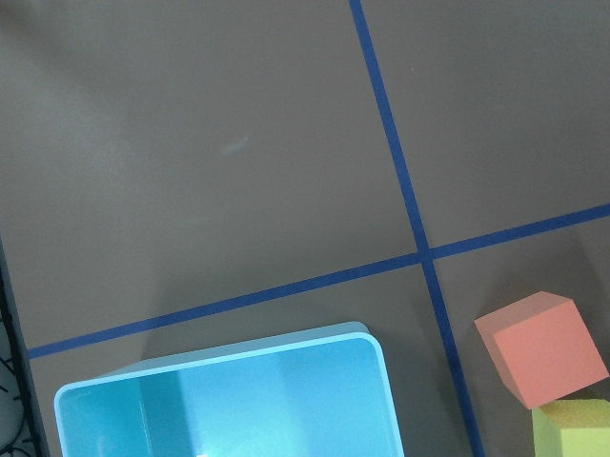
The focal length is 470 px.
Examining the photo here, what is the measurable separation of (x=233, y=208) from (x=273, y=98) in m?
0.106

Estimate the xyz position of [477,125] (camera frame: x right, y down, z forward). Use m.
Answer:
(0.113, -0.088, 0.399)

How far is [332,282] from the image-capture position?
406 millimetres

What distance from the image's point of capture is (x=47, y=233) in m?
0.440

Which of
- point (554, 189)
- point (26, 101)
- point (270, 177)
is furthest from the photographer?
point (26, 101)

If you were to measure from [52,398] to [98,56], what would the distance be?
12.83 inches

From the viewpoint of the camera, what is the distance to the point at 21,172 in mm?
448

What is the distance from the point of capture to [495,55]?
0.401 metres

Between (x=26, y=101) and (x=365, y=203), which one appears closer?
(x=365, y=203)

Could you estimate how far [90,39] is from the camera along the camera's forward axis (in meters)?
0.450

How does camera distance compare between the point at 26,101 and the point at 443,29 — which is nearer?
the point at 443,29

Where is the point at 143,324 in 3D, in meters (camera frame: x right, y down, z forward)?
(-0.184, 0.087, 0.423)

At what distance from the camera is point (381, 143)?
409 millimetres

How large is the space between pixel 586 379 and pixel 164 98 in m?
0.422

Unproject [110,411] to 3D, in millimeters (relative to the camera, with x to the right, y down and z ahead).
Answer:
(-188, 146, 368)

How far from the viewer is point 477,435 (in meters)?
0.384

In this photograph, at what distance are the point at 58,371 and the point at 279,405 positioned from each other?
21.1 cm

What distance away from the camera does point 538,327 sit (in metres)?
0.325

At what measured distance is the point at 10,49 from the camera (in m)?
0.458

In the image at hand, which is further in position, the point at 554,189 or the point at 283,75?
the point at 283,75

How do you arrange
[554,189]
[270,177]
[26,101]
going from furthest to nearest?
1. [26,101]
2. [270,177]
3. [554,189]

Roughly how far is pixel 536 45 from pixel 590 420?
0.304 m

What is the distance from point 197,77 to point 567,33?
1.084ft
